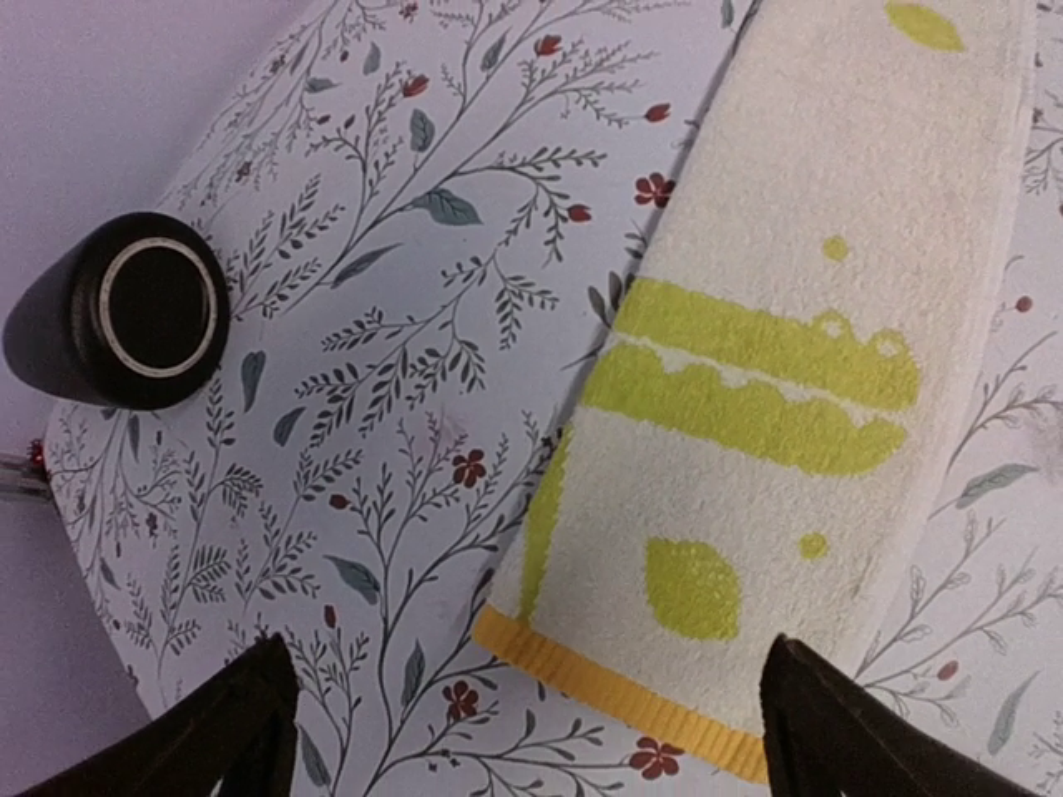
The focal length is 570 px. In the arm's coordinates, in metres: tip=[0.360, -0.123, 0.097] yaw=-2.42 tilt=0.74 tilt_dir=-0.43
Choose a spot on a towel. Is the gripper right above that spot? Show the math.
Towel: at (743, 477)
Where the gripper would land: (624, 604)
Gap right in the picture ~ 0.040 m
Gap up in the picture ~ 0.041 m
Picture right, in the arm's axes = (cos(yaw), sin(yaw)) = (cos(-2.42), sin(-2.42)) = (-0.751, -0.661)
Picture up, in the arm's axes = (-sin(yaw), cos(yaw)) = (0.661, -0.751)
Move = gap right * picture right + gap up * picture up = 0.040 * (-0.751, -0.661) + 0.041 * (0.661, -0.751) = (-0.003, -0.057) m
New position = tip + move = (0.360, -0.123) + (-0.003, -0.057) = (0.357, -0.180) m
Length of the move = sqrt((-0.003)**2 + (-0.057)**2) = 0.057 m
Lined up (within 0.02 m)? 0.057 >= 0.02, so no
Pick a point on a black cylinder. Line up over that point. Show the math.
Black cylinder: at (123, 324)
Where the gripper would land: (624, 604)
Gap right in the picture ~ -0.205 m
Gap up in the picture ~ 0.106 m
Picture right, in the arm's axes = (cos(yaw), sin(yaw)) = (cos(-2.42), sin(-2.42)) = (-0.751, -0.661)
Picture up, in the arm's axes = (-sin(yaw), cos(yaw)) = (0.661, -0.751)
Move = gap right * picture right + gap up * picture up = -0.205 * (-0.751, -0.661) + 0.106 * (0.661, -0.751) = (0.224, 0.056) m
New position = tip + move = (0.360, -0.123) + (0.224, 0.056) = (0.584, -0.067) m
Length of the move = sqrt(0.224**2 + 0.056**2) = 0.231 m
Lined up before moving (within 0.02 m)? 0.231 >= 0.02, so no
